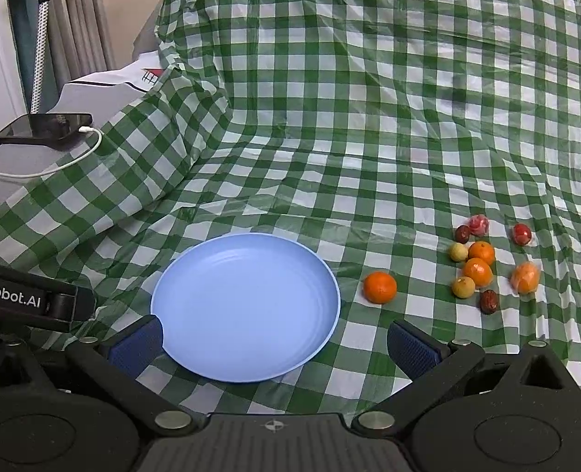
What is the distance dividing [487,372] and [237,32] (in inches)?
28.46

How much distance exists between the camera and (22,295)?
4.12 inches

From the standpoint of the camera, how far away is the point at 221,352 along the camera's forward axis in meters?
0.324

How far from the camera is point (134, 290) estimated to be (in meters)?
0.352

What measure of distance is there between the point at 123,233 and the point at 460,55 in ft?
2.203

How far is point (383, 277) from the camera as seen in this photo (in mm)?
372

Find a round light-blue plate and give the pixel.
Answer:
[246, 305]

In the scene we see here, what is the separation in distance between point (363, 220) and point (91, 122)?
41.4 centimetres

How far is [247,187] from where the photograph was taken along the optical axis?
547 millimetres

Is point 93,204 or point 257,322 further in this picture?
point 93,204

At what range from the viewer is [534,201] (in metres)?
0.482

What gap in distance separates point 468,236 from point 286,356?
0.299 m

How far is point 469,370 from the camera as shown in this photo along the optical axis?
0.241ft

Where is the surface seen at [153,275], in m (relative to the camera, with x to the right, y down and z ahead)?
(-0.158, 0.045, 0.376)

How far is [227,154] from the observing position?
2.057 feet

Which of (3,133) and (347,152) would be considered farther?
(347,152)

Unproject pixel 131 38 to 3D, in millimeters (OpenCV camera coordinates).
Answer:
(-506, -641, 895)

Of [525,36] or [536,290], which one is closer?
[536,290]

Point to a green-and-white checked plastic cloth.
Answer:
(370, 114)
